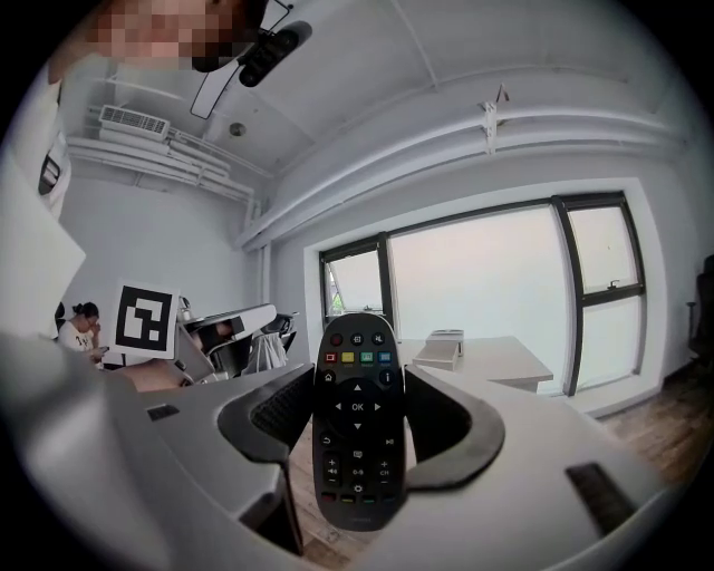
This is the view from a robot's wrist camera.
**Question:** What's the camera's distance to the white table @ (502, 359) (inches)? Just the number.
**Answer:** 23.4

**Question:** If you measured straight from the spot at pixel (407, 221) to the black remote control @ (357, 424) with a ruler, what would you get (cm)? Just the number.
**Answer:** 159.9

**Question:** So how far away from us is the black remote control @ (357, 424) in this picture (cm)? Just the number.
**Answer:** 8.5

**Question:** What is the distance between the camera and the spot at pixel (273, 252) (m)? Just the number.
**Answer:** 2.354

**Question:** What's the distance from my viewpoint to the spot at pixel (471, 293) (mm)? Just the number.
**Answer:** 1283

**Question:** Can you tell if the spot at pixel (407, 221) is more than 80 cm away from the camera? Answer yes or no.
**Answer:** Yes

